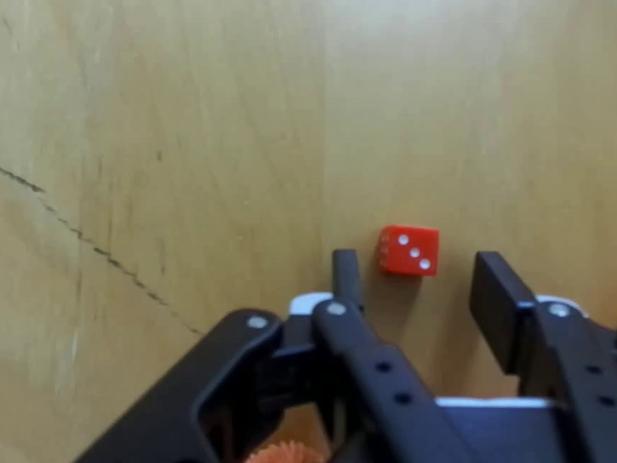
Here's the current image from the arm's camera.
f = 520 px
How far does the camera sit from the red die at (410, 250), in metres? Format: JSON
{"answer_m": 0.163}
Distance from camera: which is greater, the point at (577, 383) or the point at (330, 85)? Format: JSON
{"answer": "point at (330, 85)"}
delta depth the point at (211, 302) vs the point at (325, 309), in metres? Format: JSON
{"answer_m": 0.047}
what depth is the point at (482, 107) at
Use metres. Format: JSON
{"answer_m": 0.181}
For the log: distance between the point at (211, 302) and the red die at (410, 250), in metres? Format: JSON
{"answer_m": 0.067}
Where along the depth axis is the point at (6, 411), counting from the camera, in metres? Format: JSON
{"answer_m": 0.167}
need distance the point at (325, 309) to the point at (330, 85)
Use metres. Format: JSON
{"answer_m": 0.087}
